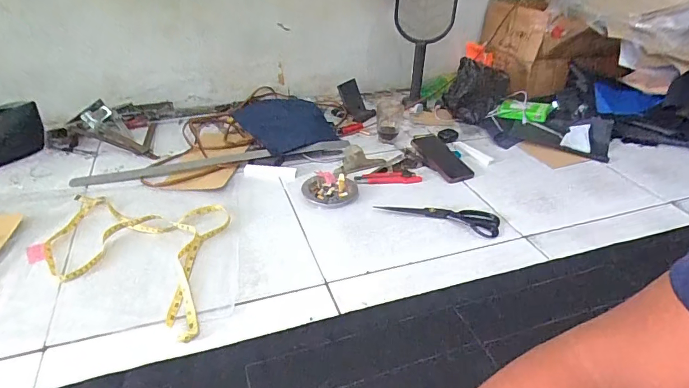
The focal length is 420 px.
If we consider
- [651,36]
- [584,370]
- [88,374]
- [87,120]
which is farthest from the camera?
[651,36]

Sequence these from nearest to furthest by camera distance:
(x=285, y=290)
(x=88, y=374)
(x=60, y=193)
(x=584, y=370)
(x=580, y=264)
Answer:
(x=584, y=370)
(x=88, y=374)
(x=285, y=290)
(x=580, y=264)
(x=60, y=193)

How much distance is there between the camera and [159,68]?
1094mm

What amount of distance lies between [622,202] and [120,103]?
1.25 m

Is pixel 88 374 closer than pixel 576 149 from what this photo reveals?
Yes

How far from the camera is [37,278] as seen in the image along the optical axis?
2.130 ft

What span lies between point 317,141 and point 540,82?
0.76 meters

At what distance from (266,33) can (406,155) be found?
0.55 m

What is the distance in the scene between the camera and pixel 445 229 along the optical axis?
0.81 metres

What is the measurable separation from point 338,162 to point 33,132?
686 mm

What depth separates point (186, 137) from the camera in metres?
1.03

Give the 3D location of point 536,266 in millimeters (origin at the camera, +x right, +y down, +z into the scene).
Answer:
(340, 128, 750)

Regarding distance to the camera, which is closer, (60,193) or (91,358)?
(91,358)

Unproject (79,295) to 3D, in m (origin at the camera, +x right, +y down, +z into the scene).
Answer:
(-0.395, 0.151, 0.631)

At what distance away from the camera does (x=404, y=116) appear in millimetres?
1254

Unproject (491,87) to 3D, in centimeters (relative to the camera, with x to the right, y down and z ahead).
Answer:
(43.3, -31.3, 124.7)

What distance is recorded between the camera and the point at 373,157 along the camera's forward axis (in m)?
1.04

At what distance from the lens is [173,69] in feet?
3.67

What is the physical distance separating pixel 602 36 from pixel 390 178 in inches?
32.25

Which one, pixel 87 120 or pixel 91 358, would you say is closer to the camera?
pixel 91 358

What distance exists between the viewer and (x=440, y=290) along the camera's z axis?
689 mm

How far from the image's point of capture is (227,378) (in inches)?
21.33

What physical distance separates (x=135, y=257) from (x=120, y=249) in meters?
0.04
